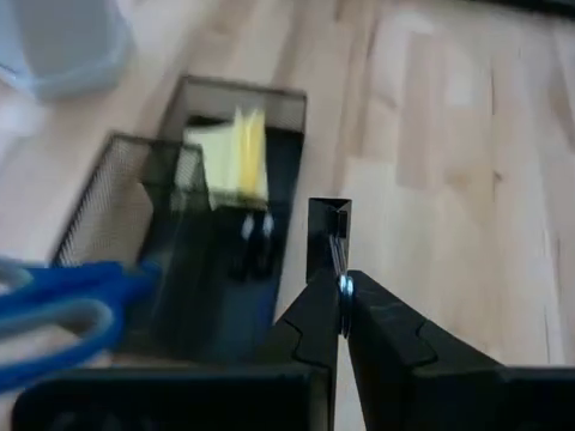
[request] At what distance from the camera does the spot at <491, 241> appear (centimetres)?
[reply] 29.9
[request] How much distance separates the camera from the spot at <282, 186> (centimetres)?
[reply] 31.1
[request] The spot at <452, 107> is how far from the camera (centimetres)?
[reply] 37.4
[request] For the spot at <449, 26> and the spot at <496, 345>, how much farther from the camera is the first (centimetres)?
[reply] 17.6
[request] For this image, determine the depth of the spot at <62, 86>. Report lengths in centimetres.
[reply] 34.6
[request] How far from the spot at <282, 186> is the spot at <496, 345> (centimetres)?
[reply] 19.4
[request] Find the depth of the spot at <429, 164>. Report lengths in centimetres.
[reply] 33.7
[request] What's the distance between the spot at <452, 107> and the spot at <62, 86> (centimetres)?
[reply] 35.9
